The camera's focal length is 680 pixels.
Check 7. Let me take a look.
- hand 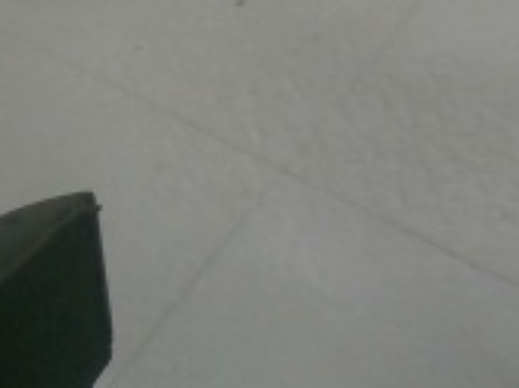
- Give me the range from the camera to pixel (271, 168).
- 0.179 m.
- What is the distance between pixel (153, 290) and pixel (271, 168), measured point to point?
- 0.042 m.
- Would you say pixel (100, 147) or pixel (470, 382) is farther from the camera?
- Pixel (100, 147).
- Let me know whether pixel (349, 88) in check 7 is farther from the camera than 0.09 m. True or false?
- True.
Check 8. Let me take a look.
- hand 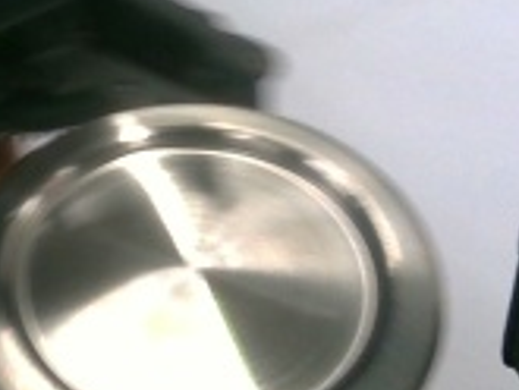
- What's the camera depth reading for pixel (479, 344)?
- 0.273 m.
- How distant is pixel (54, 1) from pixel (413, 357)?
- 0.085 m.
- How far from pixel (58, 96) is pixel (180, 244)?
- 0.052 m.
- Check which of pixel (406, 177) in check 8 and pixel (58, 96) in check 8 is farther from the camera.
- Pixel (406, 177) in check 8.
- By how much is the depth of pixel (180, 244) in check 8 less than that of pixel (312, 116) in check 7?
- 0.080 m.
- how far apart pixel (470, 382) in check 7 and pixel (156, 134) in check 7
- 0.107 m.
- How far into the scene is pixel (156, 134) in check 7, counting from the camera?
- 0.194 m.
